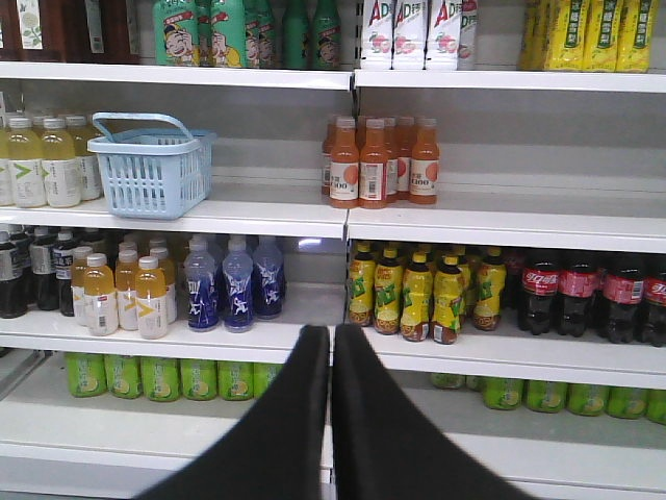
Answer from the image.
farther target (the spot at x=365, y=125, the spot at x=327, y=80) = The spot at x=365, y=125
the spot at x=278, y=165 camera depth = 1366 mm
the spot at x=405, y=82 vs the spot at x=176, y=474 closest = The spot at x=176, y=474
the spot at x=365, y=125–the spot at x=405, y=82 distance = 224 mm
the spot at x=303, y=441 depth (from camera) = 71 mm
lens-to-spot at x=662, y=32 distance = 1194 mm
